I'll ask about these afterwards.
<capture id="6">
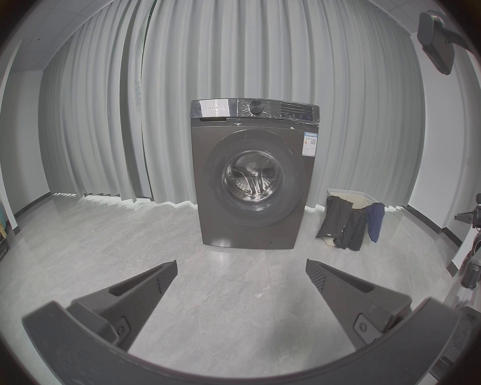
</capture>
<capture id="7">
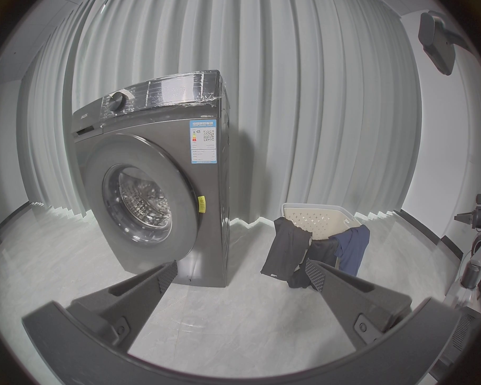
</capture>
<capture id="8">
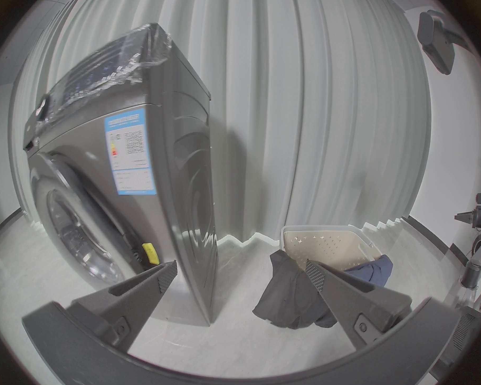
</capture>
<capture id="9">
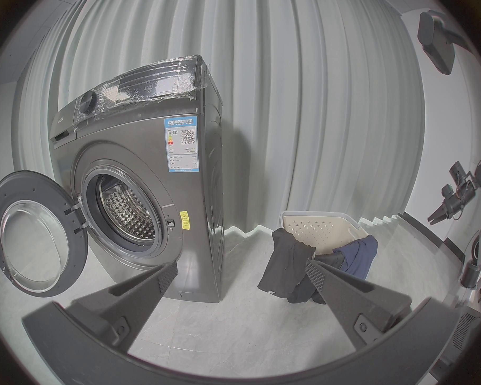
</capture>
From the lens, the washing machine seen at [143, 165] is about 26.5 cm away.
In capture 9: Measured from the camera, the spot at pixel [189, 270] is 39.9 cm away.
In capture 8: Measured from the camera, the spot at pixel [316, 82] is 55.1 cm away.
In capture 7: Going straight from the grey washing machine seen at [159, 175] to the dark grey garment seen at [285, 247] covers 49.2 cm.
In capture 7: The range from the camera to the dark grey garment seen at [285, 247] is 49.2 cm.
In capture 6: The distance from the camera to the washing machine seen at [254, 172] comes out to 66.3 cm.
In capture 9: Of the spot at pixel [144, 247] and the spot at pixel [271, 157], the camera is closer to the spot at pixel [144, 247].
